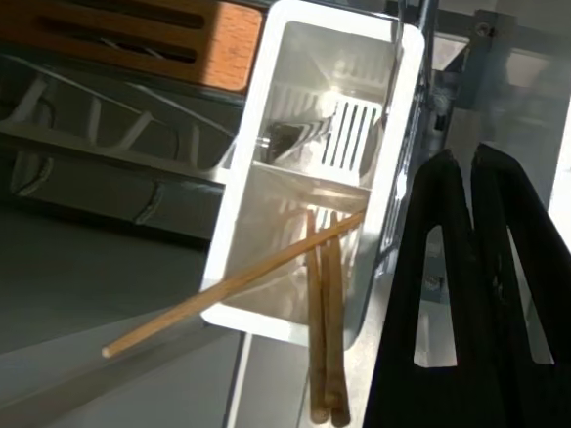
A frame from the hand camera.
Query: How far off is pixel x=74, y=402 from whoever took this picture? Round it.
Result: I'd say 0.30 m.
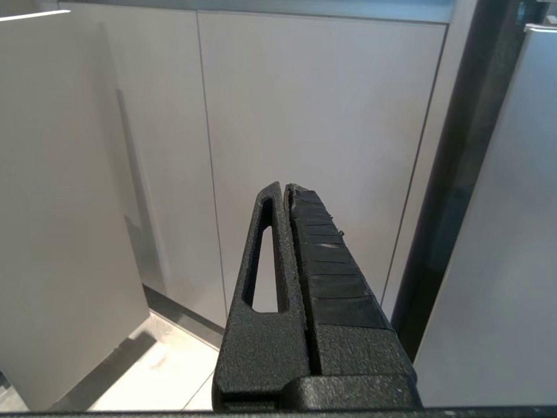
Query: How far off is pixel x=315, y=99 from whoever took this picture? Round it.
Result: I'd say 0.46 m.
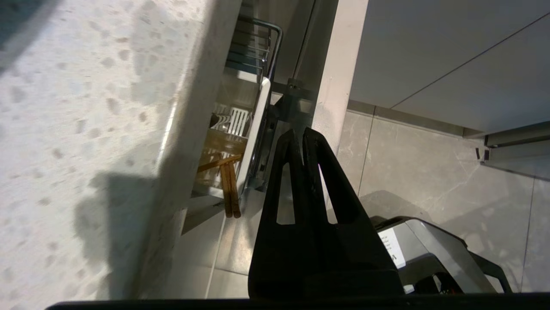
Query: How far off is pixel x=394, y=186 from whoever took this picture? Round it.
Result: I'd say 0.94 m.
